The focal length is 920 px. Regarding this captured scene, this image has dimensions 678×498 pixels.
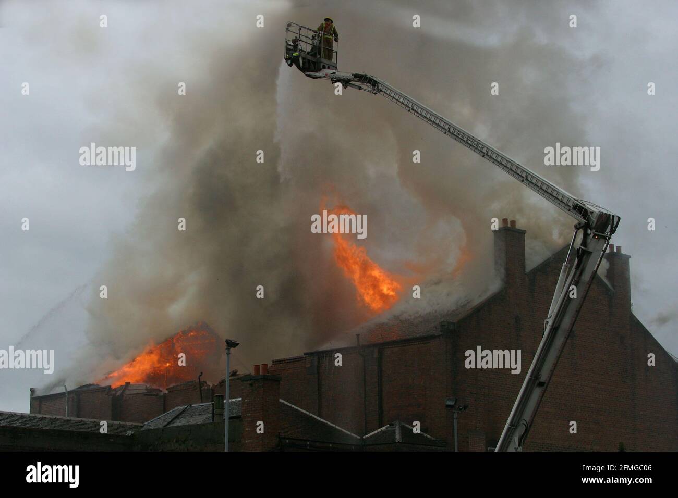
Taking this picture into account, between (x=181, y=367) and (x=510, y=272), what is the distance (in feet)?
80.8

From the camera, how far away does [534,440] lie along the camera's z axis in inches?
1916

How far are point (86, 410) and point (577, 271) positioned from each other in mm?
41689

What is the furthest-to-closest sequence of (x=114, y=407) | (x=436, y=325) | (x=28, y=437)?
(x=114, y=407)
(x=436, y=325)
(x=28, y=437)

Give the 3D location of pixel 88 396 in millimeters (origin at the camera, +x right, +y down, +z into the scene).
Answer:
(-17625, 10384, 64562)

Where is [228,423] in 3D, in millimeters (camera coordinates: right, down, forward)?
(-4651, 7378, 38625)

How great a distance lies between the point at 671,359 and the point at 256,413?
29.0 m

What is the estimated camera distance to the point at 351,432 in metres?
50.0

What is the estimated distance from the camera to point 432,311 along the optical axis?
166ft

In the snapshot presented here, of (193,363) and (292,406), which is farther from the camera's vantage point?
(193,363)

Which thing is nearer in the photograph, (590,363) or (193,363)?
(590,363)

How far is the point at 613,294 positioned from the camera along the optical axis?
178 feet

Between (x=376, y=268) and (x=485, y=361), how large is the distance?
31.5 ft

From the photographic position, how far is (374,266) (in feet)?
178

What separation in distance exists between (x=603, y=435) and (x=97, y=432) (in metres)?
27.8

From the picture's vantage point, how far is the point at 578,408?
51531 mm

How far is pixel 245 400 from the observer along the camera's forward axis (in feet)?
133

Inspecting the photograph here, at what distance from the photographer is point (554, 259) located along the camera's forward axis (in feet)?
171

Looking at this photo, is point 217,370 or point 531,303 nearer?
point 531,303

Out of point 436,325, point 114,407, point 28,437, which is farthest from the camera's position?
point 114,407

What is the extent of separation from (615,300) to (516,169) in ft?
66.3

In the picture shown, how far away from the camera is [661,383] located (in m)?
55.4

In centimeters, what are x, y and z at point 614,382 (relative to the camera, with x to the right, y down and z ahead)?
(1600, 778, 5328)
